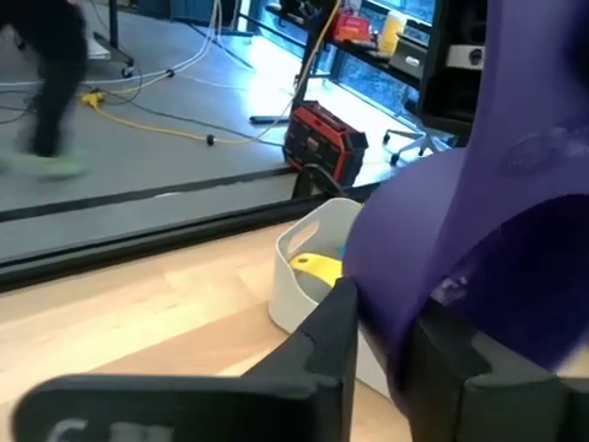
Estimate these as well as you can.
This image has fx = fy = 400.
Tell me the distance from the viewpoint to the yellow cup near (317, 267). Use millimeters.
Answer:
About 374 mm from the camera.
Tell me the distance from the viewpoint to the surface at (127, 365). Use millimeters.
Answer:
About 316 mm from the camera.
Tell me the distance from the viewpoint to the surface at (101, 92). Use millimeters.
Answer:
About 2779 mm from the camera.
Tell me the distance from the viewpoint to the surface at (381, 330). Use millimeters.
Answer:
About 88 mm from the camera.
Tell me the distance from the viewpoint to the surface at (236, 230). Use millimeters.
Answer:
About 473 mm from the camera.
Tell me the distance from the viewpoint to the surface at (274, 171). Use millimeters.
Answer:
About 2496 mm from the camera.
